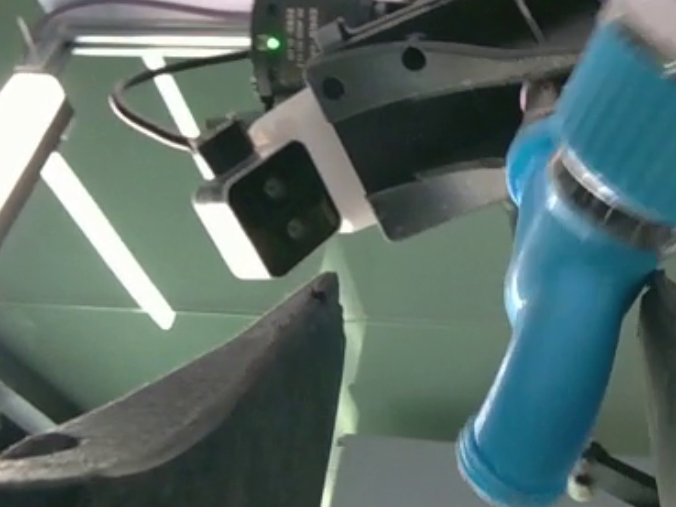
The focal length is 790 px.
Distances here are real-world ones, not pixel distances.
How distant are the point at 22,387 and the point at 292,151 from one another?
2.390 meters

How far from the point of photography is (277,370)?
0.102 metres

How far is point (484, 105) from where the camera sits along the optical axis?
269 mm

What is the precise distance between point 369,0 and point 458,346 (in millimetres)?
1469

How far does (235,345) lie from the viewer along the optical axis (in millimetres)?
113

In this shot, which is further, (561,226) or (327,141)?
(327,141)

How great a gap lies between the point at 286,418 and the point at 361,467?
83.65 inches

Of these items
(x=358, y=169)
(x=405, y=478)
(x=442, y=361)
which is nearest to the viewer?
(x=358, y=169)

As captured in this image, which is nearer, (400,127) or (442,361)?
(400,127)

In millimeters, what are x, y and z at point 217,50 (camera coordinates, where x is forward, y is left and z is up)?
(940, 135, 235)

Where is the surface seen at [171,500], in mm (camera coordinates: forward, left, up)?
(71, 13, -20)

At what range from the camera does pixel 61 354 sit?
7.306 feet

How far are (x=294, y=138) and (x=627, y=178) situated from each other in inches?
7.80

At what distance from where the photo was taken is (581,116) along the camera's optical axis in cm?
12.5

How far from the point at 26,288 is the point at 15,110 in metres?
1.146

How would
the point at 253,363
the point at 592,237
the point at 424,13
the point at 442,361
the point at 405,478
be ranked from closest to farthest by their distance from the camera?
the point at 253,363, the point at 592,237, the point at 424,13, the point at 442,361, the point at 405,478

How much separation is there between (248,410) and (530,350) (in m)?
0.062

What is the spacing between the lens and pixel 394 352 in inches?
72.76

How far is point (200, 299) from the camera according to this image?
1.785 m

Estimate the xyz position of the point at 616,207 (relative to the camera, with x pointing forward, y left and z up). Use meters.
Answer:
(0.123, -0.045, 0.007)

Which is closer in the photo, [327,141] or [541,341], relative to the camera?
[541,341]

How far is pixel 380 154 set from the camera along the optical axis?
284mm

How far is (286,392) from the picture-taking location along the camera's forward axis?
105mm
